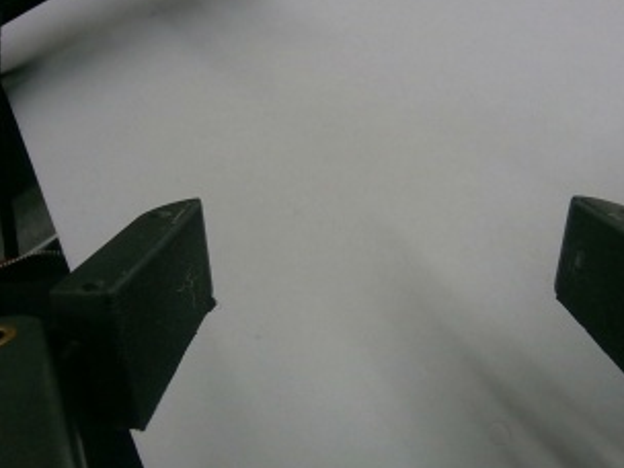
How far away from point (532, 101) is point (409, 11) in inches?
4.65

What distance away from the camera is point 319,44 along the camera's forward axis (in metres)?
0.288

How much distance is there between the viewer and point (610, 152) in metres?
0.173

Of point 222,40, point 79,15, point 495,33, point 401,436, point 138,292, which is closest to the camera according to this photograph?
point 138,292

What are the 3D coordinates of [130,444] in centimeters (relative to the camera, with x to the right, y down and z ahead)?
(-6.6, 7.7, 16.9)

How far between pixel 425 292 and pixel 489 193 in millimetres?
52

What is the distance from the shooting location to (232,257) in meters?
0.205

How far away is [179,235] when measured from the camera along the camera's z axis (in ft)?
0.296

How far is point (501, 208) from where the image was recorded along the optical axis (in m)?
0.174

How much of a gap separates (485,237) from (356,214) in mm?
56

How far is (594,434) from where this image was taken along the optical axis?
0.121 m

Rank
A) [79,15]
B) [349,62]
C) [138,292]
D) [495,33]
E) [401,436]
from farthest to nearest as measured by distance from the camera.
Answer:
[79,15] → [349,62] → [495,33] → [401,436] → [138,292]

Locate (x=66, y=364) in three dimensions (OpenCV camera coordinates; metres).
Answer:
(-0.036, 0.019, 0.068)

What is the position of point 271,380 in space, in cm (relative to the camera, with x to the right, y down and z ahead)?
(-1.4, 5.4, 16.5)

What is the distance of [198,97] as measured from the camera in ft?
0.962

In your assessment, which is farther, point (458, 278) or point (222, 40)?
point (222, 40)

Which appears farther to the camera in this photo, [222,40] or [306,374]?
[222,40]

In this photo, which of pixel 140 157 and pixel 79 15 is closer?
pixel 140 157

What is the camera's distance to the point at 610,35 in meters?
0.212

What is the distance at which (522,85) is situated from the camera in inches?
8.31

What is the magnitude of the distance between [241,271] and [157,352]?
0.119 metres

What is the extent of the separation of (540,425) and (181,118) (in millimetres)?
252
